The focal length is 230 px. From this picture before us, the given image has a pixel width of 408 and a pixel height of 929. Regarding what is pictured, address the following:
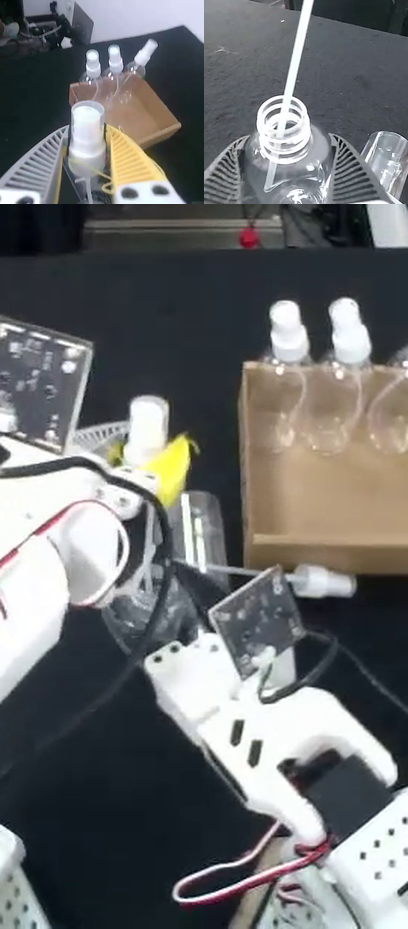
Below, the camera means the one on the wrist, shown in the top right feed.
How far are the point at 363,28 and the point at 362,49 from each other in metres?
0.056

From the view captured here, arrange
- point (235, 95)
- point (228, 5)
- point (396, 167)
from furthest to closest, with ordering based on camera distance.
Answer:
point (228, 5) > point (235, 95) > point (396, 167)

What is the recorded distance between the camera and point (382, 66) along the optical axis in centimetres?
32.5

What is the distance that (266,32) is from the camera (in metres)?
0.400

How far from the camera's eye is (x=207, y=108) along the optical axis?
28.6cm

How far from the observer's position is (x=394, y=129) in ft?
0.839

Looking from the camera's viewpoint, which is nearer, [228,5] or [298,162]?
[298,162]

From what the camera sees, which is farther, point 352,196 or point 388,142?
point 388,142

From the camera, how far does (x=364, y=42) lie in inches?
14.39

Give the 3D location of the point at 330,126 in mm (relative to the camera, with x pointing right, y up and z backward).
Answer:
(27, -27, -261)

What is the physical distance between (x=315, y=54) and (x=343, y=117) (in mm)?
124

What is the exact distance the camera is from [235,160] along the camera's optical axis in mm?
110

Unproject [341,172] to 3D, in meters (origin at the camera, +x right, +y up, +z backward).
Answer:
(0.015, -0.030, -0.101)

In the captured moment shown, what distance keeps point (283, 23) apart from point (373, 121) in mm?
252

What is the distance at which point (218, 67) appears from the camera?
0.339 metres

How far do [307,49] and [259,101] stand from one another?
0.124 metres

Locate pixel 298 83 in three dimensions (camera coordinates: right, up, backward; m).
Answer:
(-0.011, 0.024, -0.310)

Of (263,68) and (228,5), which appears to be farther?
(228,5)

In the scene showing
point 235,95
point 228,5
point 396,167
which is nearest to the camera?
point 396,167

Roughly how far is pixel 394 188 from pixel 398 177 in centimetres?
1.1

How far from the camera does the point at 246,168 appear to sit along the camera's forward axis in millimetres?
116

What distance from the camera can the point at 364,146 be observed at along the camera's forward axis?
0.242 m

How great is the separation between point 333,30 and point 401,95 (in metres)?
0.167
